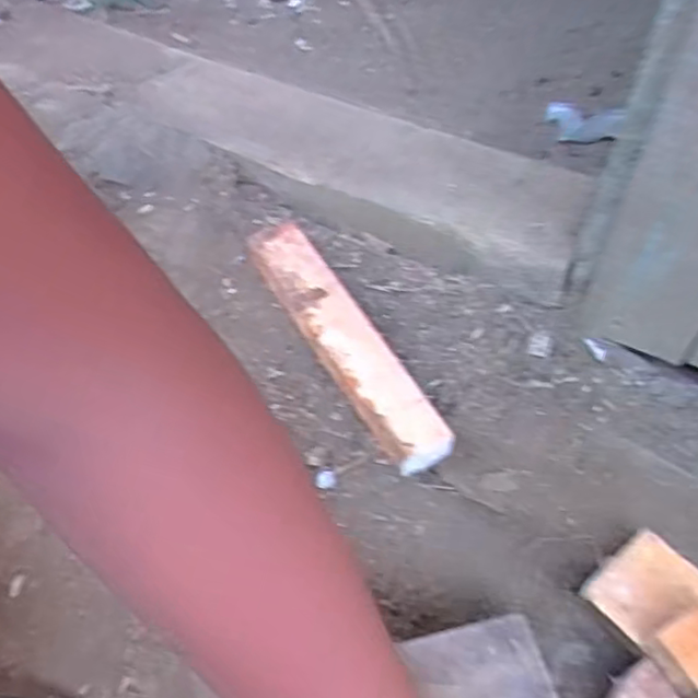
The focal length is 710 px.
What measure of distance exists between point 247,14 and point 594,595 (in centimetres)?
93.6

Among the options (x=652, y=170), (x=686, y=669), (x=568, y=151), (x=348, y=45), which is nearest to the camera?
(x=686, y=669)

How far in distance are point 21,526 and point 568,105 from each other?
2.516ft

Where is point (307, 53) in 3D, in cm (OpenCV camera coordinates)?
(-5.5, -39.9, 96.1)

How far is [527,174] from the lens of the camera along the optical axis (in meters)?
0.665

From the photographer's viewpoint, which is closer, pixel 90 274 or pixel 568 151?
pixel 90 274

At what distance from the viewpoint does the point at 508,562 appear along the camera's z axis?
0.514 metres

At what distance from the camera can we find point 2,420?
0.666 ft

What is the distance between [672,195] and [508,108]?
0.479 metres

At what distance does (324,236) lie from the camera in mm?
713

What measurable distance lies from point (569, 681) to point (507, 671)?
92mm

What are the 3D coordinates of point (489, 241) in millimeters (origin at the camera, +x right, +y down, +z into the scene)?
(125, -96, 632)

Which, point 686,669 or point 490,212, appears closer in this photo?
point 686,669

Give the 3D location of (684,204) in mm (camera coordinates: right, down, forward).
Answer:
(223, -96, 474)

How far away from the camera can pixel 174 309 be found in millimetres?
239

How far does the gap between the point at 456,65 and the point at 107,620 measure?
31.43 inches

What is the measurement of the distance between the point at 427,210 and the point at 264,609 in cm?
47.3

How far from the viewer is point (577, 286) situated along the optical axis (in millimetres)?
598

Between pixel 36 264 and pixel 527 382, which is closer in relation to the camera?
pixel 36 264

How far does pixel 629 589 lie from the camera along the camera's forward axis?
45.3 cm

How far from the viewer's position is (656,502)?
52.7cm

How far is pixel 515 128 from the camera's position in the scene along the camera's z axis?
0.885 m

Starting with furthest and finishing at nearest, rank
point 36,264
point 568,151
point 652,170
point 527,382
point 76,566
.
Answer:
point 568,151 → point 527,382 → point 76,566 → point 652,170 → point 36,264
